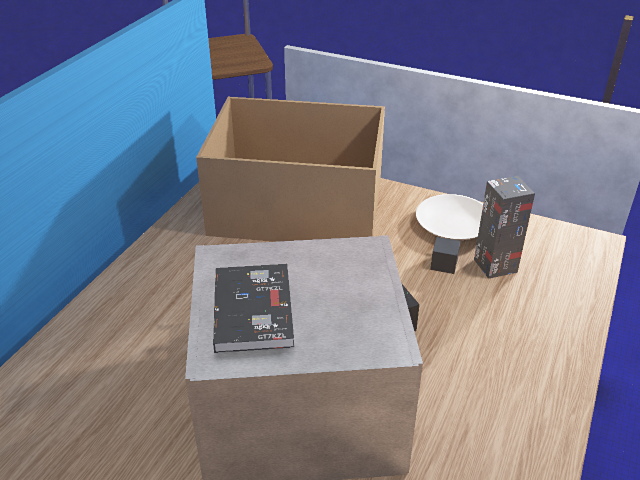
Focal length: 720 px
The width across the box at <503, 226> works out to 10 centimetres.
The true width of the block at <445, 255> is 6 centimetres.
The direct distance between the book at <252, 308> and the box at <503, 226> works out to 65 centimetres.
